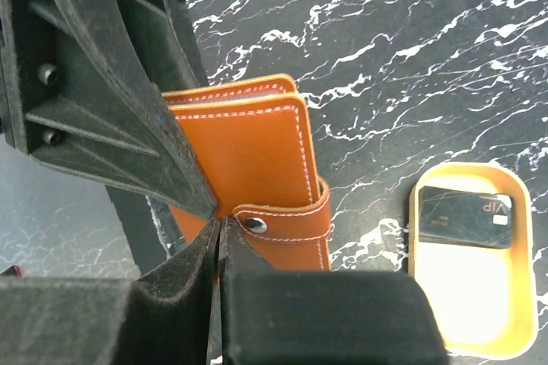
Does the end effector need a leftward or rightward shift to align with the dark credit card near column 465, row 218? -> right
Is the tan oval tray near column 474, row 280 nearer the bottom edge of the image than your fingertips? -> yes
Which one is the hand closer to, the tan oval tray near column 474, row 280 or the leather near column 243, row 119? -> the leather
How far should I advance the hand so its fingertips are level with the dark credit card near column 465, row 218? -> about 0.111 m
